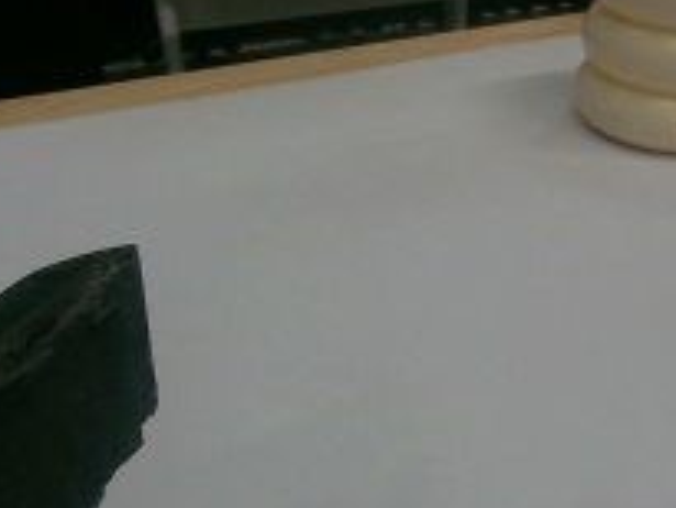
Looking through the camera, the surface at (153,51) is about 174.7 cm away.
The surface at (440,77) has a depth from the camera of 46.0 cm.
The depth of the surface at (357,324) is 26.6 cm.
From the lens, the surface at (281,377) is about 24.6 cm away.
In camera coordinates, the surface at (450,176) has a depth of 35.3 cm.
